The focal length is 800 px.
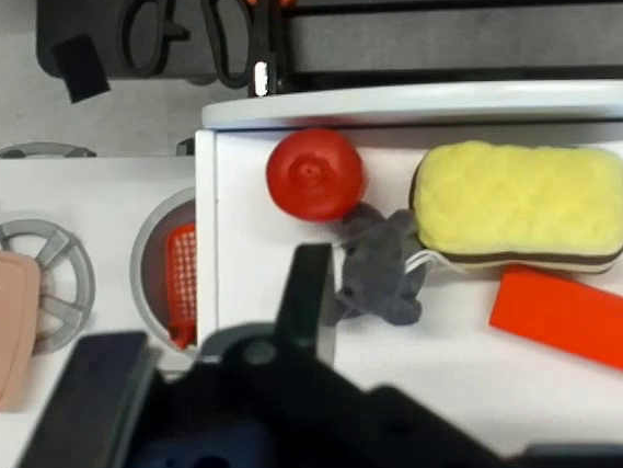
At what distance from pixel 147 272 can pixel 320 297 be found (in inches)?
26.69

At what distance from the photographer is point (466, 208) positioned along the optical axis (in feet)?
1.00

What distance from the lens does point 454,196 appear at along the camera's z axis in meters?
0.31

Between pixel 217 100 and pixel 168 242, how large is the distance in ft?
1.48

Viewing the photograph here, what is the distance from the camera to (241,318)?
1.232 ft

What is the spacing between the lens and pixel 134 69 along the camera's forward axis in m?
0.51

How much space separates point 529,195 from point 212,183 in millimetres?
150

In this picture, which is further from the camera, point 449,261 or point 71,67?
point 71,67

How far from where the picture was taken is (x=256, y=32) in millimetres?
459

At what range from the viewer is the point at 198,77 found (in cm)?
51.8

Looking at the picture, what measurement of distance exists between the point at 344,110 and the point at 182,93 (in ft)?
3.07

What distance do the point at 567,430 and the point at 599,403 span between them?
18 mm

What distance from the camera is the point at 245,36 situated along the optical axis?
19.71 inches

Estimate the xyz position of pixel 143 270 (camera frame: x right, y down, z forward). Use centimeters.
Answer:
(-15.6, 3.3, 78.9)

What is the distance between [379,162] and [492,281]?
73 millimetres

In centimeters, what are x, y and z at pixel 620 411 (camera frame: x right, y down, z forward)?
(13.3, 7.7, 33.7)

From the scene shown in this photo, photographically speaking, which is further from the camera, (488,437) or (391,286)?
(488,437)

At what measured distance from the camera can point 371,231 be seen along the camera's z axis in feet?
1.04

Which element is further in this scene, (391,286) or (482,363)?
(482,363)

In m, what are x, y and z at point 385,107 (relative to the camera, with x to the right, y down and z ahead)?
(0.029, -0.049, 0.308)

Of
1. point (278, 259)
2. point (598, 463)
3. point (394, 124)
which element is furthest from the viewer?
point (278, 259)

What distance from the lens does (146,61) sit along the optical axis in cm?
51.7

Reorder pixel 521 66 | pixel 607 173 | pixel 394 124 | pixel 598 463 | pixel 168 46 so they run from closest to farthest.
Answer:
1. pixel 598 463
2. pixel 607 173
3. pixel 394 124
4. pixel 521 66
5. pixel 168 46
